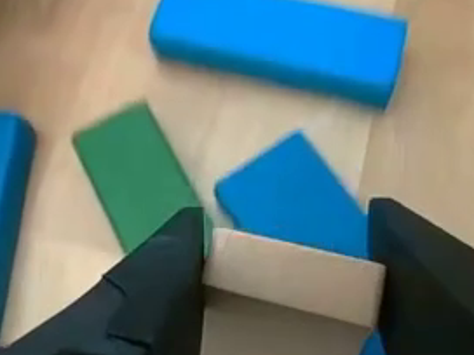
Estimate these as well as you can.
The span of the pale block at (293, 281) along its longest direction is 0.03 metres.
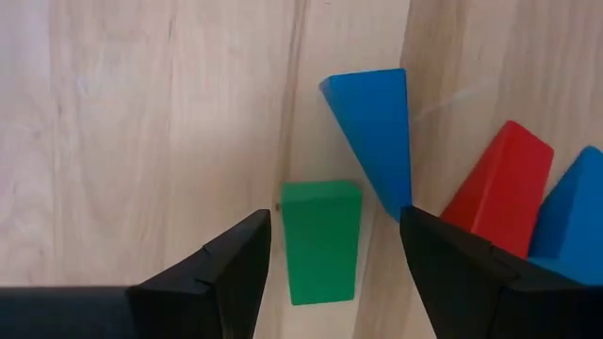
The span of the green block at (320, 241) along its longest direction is 0.06 metres.
